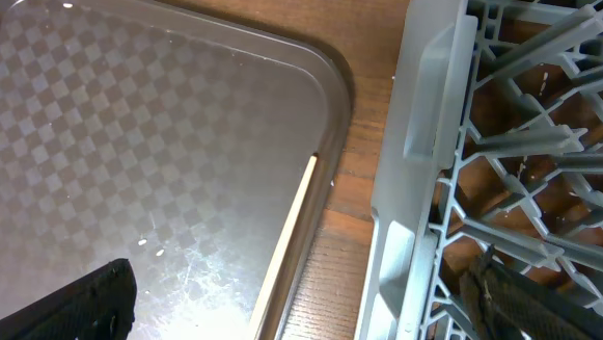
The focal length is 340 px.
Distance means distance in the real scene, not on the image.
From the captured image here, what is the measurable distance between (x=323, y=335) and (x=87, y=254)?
188 mm

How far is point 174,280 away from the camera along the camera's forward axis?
24.9 centimetres

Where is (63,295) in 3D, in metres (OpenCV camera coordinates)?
(-0.051, 0.027, 0.071)

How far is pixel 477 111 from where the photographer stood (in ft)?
0.75

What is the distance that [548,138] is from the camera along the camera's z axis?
15.4cm

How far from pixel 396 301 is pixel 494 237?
79mm

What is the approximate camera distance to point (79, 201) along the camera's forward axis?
0.25m

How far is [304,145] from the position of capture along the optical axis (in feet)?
0.79

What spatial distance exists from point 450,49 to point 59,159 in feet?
0.91

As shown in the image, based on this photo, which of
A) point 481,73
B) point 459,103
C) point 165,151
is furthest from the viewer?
point 165,151

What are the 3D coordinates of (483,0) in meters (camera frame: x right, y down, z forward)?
(0.116, -0.108, 0.214)

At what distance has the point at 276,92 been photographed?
9.55 inches

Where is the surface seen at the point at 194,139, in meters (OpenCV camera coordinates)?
(-0.079, -0.022, 0.247)

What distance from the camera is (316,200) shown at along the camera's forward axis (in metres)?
0.24

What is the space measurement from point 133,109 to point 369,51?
180 millimetres

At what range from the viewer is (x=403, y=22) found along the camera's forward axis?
23.9 centimetres

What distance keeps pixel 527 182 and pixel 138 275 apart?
280 millimetres

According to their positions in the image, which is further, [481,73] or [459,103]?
[481,73]

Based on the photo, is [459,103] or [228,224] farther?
[228,224]

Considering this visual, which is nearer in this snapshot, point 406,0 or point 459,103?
point 459,103

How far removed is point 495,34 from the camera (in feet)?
0.71

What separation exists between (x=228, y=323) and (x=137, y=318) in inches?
2.77

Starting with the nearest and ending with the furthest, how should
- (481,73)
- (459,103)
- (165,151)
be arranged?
(459,103), (481,73), (165,151)
